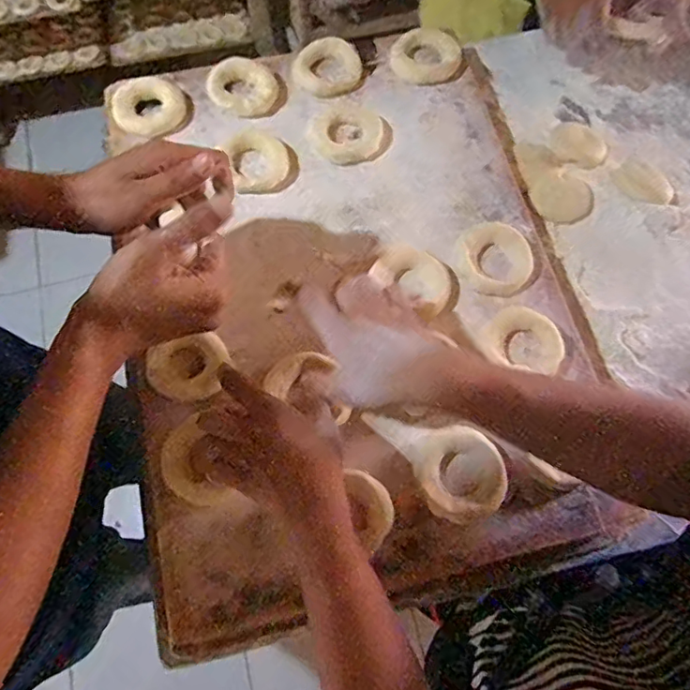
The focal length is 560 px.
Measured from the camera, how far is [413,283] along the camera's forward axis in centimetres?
55.7

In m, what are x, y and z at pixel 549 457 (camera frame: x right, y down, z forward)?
(0.183, 0.100, 0.496)

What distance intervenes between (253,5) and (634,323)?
1473 millimetres

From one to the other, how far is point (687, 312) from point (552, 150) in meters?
0.238

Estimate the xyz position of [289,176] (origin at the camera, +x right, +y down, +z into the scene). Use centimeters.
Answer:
(-6.0, -18.2, 60.3)

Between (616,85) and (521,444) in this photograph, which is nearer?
(521,444)

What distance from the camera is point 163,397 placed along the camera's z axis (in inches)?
20.83

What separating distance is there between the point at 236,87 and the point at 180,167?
304 millimetres

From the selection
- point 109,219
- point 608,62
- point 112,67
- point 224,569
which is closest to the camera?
point 109,219

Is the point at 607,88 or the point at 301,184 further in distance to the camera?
the point at 607,88

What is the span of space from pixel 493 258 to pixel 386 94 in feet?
0.795

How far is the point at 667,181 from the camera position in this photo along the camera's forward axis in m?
0.644

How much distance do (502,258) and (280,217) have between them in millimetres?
237

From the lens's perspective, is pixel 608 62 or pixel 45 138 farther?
pixel 45 138

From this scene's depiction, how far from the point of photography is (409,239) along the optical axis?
59.3cm

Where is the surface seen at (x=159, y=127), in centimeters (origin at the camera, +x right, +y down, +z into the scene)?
(-20.2, -23.8, 60.7)

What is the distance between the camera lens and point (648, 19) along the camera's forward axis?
2.052 feet

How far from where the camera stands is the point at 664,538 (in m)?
0.472

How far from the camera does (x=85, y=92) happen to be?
1718mm

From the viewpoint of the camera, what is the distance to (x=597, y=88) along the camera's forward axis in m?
0.711

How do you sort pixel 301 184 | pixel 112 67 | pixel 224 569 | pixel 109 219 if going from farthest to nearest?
pixel 112 67, pixel 301 184, pixel 224 569, pixel 109 219

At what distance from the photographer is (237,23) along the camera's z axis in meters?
1.616

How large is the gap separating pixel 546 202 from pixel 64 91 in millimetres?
1658
